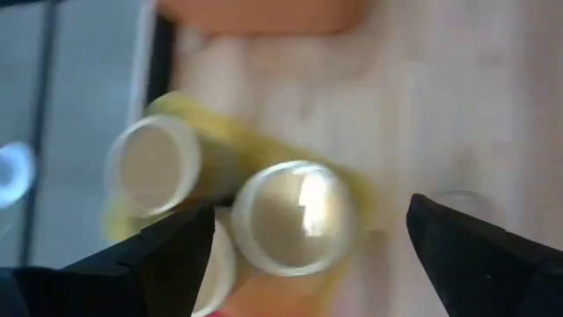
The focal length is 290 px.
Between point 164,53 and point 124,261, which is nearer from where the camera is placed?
point 124,261

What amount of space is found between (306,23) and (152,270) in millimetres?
251

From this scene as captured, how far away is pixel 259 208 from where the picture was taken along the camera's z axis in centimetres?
14.7

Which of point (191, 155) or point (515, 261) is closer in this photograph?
point (515, 261)

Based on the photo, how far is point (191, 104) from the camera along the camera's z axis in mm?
287

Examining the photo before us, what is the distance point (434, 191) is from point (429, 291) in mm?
79

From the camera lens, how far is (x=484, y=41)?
0.235 m

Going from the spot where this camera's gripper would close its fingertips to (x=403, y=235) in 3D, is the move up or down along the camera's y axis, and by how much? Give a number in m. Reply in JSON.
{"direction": "down", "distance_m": 0.042}

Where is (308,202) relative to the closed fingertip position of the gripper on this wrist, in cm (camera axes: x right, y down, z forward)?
(0.2, 0.1, 3.5)

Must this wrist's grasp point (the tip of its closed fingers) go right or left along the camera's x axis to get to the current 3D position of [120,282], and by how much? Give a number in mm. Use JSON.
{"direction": "left", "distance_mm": 41}

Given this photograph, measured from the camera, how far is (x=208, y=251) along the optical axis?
96 millimetres

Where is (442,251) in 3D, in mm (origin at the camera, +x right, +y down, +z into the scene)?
(47, 27, 85)

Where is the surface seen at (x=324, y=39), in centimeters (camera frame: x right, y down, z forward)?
(3.7, -11.4, 26.6)

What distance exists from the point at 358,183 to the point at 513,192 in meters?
0.118

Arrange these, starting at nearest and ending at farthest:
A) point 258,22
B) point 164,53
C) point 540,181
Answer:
1. point 540,181
2. point 258,22
3. point 164,53

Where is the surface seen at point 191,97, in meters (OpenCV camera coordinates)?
(-0.094, -0.065, 0.288)

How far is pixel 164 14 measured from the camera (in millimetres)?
298

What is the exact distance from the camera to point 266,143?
266mm

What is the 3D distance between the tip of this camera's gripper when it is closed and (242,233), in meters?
0.051

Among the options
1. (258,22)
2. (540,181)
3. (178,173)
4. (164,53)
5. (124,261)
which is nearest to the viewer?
(124,261)

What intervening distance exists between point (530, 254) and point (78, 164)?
384 millimetres

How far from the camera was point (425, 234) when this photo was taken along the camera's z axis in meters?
0.093

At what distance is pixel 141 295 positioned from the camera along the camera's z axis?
0.060 meters

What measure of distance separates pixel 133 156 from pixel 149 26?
19.0cm

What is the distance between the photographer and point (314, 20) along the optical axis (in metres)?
0.254

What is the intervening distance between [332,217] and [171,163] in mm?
92

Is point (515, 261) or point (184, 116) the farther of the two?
point (184, 116)
